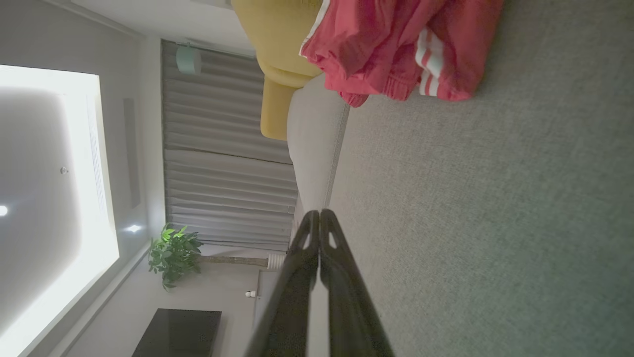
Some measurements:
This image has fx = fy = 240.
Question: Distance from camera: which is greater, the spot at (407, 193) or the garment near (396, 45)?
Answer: spot at (407, 193)

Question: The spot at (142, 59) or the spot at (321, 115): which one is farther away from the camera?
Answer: spot at (142, 59)

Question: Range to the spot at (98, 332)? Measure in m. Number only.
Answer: 2.50

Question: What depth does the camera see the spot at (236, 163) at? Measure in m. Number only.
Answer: 3.85

